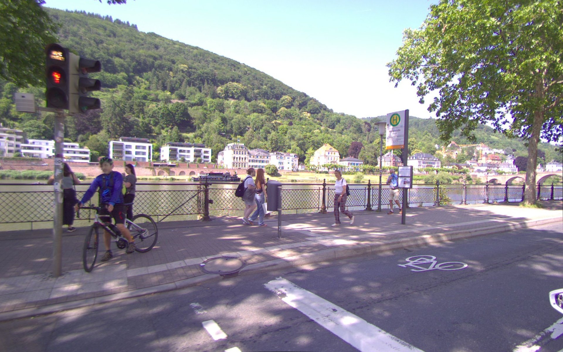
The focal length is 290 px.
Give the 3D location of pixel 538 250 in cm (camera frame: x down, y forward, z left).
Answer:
(155, 640, -564)

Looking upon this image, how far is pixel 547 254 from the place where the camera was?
602cm

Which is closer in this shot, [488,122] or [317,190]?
[317,190]

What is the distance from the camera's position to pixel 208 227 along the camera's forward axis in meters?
7.91

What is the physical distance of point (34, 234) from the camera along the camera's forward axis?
6563 mm

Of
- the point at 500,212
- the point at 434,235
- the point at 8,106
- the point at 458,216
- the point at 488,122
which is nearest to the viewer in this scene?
the point at 8,106

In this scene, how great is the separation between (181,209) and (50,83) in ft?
17.0

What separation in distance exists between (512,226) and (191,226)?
10.2 meters

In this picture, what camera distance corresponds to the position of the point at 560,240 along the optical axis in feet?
24.5

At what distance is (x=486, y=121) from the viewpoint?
1810 centimetres

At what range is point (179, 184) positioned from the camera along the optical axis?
28.1 feet

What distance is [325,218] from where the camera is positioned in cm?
969

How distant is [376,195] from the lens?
12.4 m

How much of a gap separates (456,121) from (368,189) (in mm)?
13404

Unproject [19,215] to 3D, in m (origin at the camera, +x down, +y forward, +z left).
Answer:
(0.84, 6.82, 6.24)

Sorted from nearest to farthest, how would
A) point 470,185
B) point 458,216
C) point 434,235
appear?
point 434,235, point 458,216, point 470,185

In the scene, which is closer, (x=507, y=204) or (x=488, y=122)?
(x=507, y=204)

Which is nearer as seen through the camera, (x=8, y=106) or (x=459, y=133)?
(x=8, y=106)

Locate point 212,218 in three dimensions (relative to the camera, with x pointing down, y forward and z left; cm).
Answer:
(123, 907, 222)

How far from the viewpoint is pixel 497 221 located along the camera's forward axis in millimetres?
9596

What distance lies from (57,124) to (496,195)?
74.0 feet

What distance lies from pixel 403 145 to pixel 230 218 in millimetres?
5894

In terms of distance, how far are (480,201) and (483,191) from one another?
1.80 feet
